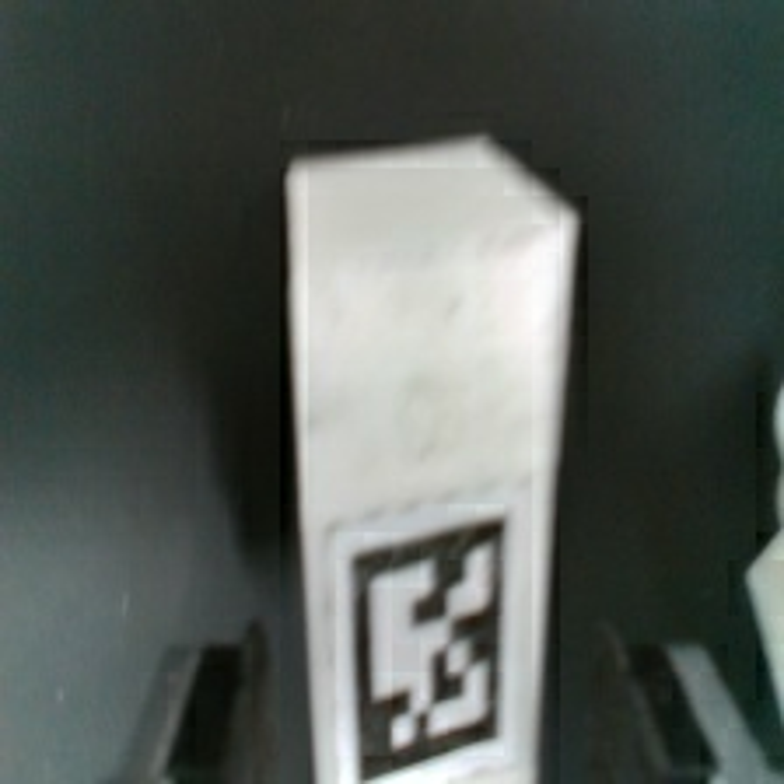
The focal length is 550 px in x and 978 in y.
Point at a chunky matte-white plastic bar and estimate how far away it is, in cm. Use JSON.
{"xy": [432, 285], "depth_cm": 5.8}
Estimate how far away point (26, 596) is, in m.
0.089
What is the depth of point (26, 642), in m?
0.091
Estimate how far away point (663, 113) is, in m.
0.094
